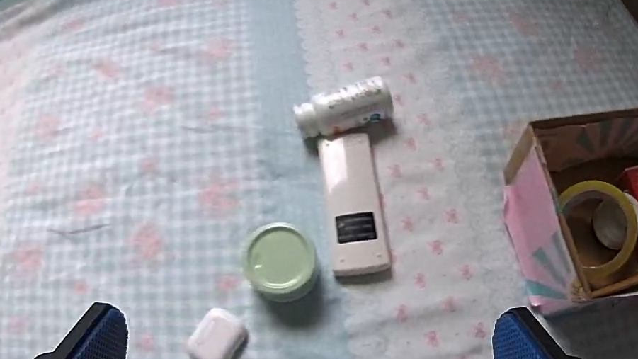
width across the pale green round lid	6.6 centimeters
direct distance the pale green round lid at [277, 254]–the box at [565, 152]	31.7 centimeters
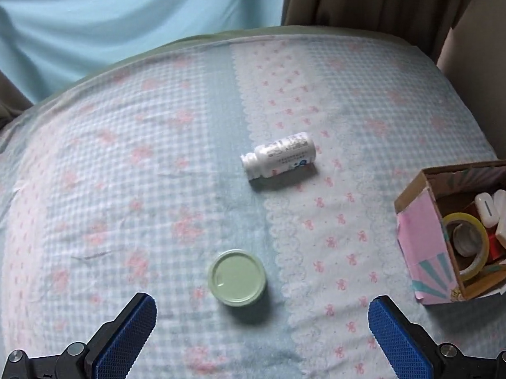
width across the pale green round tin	6.8 centimeters
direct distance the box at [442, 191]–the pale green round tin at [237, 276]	33.1 centimeters
